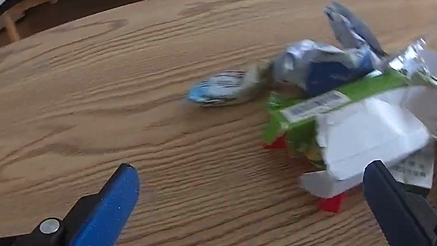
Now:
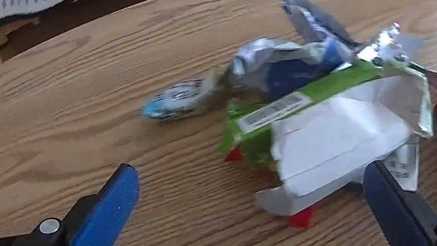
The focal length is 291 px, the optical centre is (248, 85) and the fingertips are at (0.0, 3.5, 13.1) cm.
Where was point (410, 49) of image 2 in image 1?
[431, 64]
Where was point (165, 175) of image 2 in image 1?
[207, 156]
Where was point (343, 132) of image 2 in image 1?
[375, 129]
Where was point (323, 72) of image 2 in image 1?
[357, 76]
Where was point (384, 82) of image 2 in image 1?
[411, 90]
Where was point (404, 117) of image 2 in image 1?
[425, 122]
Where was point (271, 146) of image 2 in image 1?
[316, 135]
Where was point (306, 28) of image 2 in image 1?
[346, 35]
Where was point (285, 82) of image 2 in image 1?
[324, 81]
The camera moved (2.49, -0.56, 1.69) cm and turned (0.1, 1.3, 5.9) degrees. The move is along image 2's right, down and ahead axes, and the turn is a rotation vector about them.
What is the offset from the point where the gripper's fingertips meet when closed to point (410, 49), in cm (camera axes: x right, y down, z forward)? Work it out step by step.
In image 1: (431, 64)
Lens distortion: too large to triangulate
Depth ≈ 21.7 cm
Right of the camera ≈ 13.7 cm
Down from the camera ≈ -3.0 cm
Offset = (right, down, depth) - fingertips = (13.7, -3.0, 21.7) - (0.0, 3.5, 13.1) = (13.7, -6.5, 8.6) cm
Is that point where the fingertips would close? no
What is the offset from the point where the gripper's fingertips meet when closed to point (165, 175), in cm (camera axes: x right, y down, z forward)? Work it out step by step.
In image 1: (207, 156)
Lens distortion: too large to triangulate
Depth ≈ 17.7 cm
Right of the camera ≈ -5.4 cm
Down from the camera ≈ 5.9 cm
Offset = (right, down, depth) - fingertips = (-5.4, 5.9, 17.7) - (0.0, 3.5, 13.1) = (-5.4, 2.4, 4.6) cm
Is that point where the fingertips would close? no
